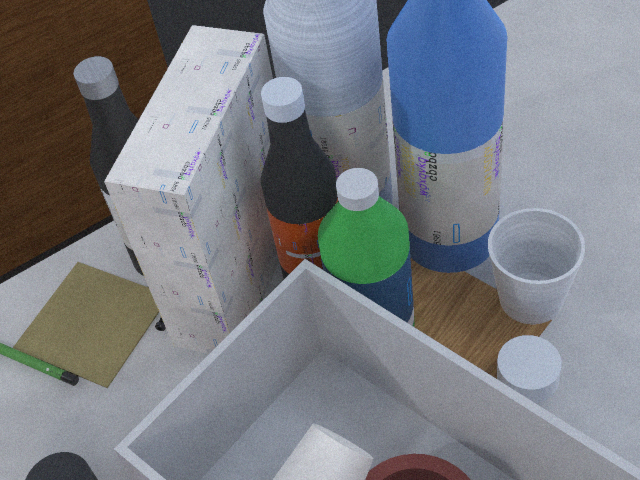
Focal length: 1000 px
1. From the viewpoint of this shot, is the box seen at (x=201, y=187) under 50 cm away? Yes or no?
no
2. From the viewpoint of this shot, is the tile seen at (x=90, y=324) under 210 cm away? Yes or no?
yes
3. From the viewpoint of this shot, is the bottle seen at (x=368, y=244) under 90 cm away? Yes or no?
yes
